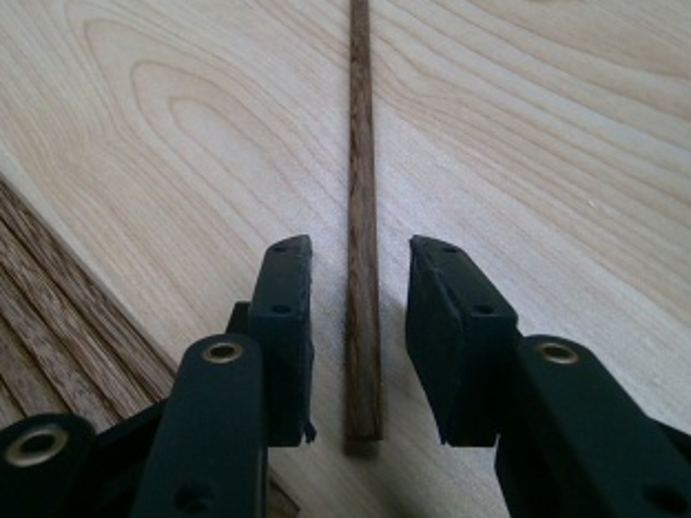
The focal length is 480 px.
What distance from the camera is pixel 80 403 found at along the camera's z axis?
3.88 inches

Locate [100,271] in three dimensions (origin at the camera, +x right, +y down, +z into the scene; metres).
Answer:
(-0.060, 0.003, 0.115)

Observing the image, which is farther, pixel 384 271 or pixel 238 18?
pixel 238 18

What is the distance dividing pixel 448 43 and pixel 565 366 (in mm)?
124

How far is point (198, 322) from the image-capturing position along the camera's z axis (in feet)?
0.361

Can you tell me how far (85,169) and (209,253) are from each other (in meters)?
0.047

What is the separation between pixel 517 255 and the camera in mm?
121

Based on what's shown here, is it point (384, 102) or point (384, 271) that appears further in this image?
point (384, 102)

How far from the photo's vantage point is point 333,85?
147 millimetres

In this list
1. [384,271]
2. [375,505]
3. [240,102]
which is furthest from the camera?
[240,102]

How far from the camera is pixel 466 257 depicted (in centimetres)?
8.7

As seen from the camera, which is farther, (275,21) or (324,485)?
(275,21)

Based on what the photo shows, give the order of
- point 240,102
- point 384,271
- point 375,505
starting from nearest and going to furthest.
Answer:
point 375,505, point 384,271, point 240,102

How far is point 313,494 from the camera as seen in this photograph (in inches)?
3.69

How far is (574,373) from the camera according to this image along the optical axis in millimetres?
65

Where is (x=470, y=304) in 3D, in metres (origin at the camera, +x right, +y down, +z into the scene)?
(0.018, 0.007, 0.073)

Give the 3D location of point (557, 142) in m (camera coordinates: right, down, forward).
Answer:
(0.059, -0.033, 0.138)

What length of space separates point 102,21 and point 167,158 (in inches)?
2.70

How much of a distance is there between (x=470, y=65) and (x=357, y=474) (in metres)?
0.124

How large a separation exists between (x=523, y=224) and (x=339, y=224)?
0.154ft

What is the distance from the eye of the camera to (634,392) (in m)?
0.105

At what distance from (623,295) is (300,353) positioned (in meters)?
0.085

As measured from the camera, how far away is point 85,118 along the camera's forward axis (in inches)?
5.47
